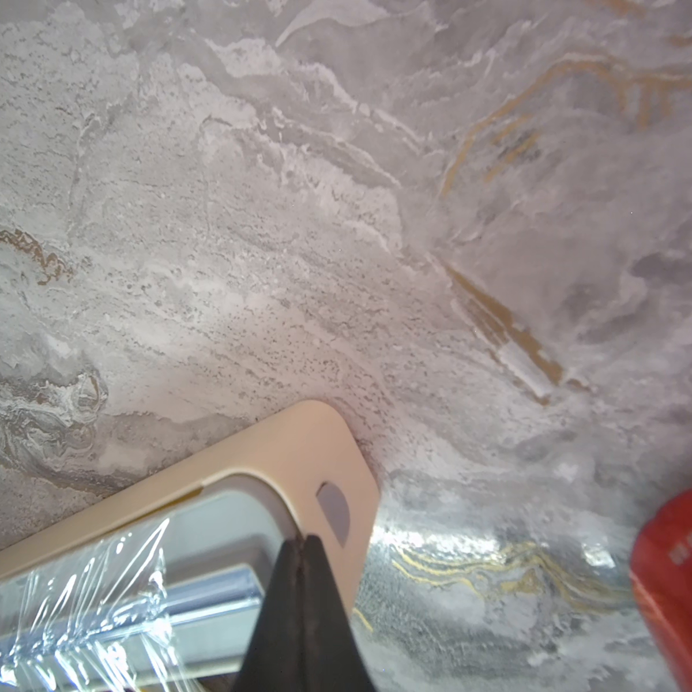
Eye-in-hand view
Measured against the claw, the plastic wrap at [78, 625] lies left.
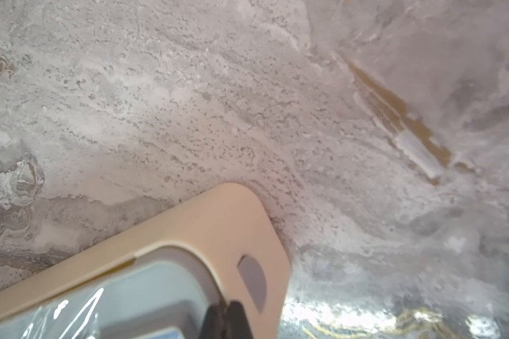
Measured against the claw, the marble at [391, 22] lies right.
